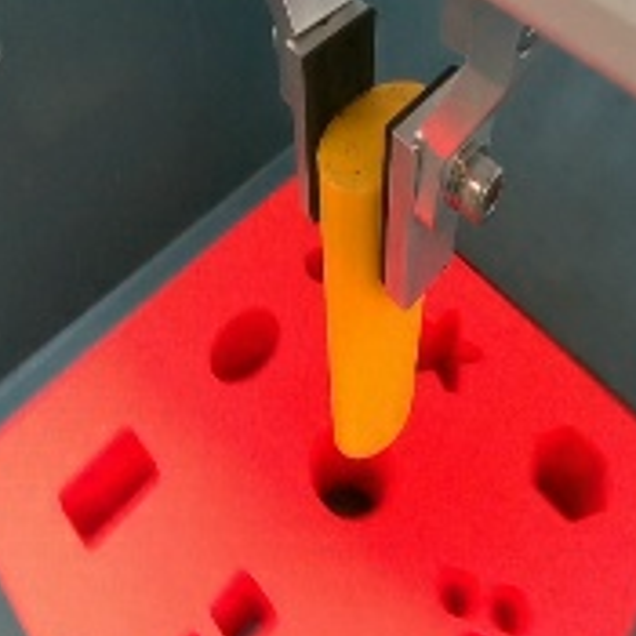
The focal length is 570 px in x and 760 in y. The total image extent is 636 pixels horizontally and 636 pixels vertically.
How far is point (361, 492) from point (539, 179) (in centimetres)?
17.6

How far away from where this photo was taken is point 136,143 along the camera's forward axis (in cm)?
33.1

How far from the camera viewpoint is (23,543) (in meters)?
0.224

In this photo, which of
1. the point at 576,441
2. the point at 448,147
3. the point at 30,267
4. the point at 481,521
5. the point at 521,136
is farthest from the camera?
the point at 521,136

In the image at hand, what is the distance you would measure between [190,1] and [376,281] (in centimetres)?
23.3

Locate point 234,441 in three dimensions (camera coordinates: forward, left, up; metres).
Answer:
(0.246, 0.036, -0.040)

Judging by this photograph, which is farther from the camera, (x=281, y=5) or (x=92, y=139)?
(x=92, y=139)

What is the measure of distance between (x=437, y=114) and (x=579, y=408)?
0.184 m

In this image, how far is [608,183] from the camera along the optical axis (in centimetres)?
31.1

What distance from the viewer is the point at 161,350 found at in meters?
0.268

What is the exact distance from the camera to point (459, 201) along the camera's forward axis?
0.385 feet

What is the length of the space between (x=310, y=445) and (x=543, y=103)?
0.209 metres

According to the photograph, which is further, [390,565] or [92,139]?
[92,139]

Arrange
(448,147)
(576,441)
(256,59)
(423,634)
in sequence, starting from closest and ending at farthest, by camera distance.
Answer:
1. (448,147)
2. (423,634)
3. (576,441)
4. (256,59)

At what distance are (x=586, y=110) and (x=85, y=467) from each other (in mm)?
294

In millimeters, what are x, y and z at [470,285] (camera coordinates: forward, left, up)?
(290, -79, 13)

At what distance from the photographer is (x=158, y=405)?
0.834 feet

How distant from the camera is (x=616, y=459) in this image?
24.4 centimetres

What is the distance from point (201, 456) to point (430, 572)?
0.333ft

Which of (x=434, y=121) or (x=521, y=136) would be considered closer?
(x=434, y=121)

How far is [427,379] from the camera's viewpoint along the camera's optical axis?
0.859 feet

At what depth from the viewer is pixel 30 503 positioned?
0.232 m

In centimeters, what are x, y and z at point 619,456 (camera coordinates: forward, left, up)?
(24.5, -13.5, -4.6)
